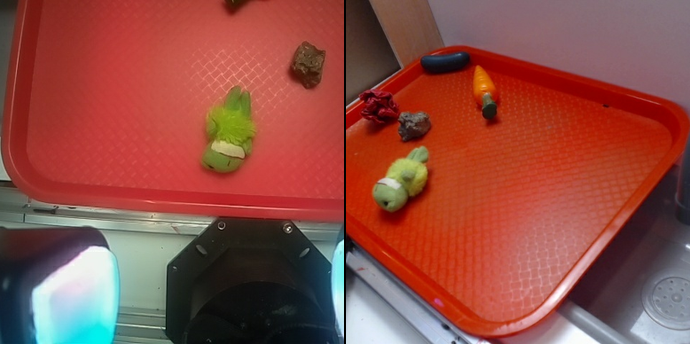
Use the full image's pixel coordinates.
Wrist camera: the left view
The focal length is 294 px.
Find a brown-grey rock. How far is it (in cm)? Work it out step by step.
Pixel: (308, 63)
Opposite edges: (302, 85), (312, 46)
Apparent size = √((312 - 302)² + (85 - 46)²) = 40 px
Physical size ≈ 3.8 cm
Distance = focal length × physical size / apparent size = 294 × 3.8 / 40 = 27.9 cm
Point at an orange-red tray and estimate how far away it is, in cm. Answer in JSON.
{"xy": [125, 25], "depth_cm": 28.8}
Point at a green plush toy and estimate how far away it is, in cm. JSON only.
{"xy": [229, 132], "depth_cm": 25.2}
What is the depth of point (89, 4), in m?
0.289
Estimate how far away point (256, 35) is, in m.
0.288
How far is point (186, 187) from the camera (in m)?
0.279
